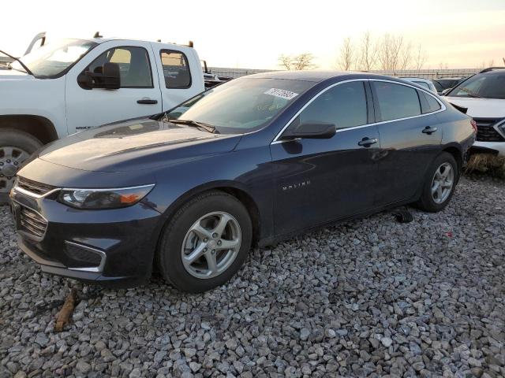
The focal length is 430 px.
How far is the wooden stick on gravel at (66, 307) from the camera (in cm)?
290.2
